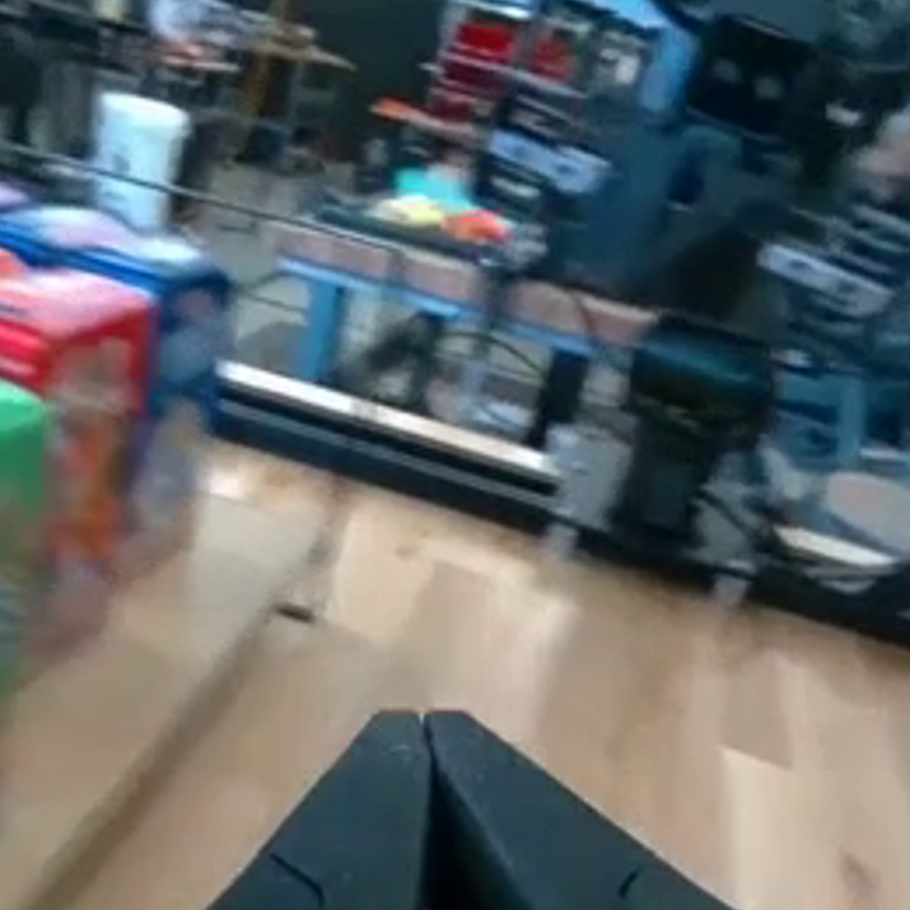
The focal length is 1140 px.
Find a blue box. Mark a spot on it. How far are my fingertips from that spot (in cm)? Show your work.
Where the fingertips would meet: at (435, 769), depth ≈ 11.0 cm
Blue box: at (162, 264), depth ≈ 41.2 cm
Ahead = object depth - fingertip depth = 41.2 - 11.0 = 30.2 cm
Right of the fingertips ≈ -7.1 cm
Down from the fingertips ≈ -13.0 cm
Total distance = √(ahead² + right² + down²) = √(30.2² + (-7.1)² + (-13.0)²) = 33.6 cm
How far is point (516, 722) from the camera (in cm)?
51.2
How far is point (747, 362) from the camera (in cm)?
66.5
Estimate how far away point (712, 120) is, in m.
0.46
